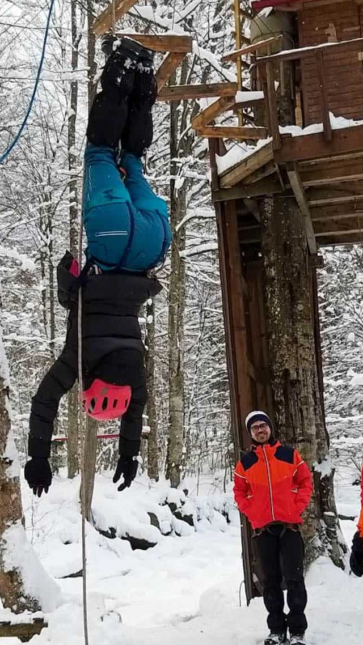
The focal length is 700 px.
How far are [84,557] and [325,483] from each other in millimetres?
5884

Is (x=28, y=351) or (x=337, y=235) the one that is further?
(x=28, y=351)

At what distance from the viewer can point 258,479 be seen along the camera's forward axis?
19.1 ft

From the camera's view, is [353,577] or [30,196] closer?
[353,577]

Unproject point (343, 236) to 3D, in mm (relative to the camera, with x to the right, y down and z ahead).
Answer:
(2290, -1203, 10101)

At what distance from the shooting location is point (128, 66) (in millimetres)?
3395

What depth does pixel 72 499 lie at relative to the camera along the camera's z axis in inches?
531

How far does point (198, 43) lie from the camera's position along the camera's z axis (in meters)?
14.8

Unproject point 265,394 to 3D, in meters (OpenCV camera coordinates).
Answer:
(1.06, 0.92, 8.77)

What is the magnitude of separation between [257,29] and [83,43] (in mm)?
9668

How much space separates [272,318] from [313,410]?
1.21 metres

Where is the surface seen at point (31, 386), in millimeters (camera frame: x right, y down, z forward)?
(-4792, 2062, 22008)

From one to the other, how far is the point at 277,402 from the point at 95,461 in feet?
20.4

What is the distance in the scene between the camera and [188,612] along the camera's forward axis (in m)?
8.01

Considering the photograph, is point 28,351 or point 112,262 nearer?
point 112,262

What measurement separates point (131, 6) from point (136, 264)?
7.35 feet

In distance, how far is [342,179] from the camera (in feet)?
26.4

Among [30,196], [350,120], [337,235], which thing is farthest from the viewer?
[30,196]

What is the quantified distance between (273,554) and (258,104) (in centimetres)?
545

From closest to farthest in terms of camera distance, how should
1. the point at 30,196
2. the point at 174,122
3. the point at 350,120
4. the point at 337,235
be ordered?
1. the point at 350,120
2. the point at 337,235
3. the point at 174,122
4. the point at 30,196

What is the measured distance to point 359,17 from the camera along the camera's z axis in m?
9.17

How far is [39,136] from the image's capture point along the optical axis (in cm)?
1958

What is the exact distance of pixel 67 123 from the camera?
1815 centimetres
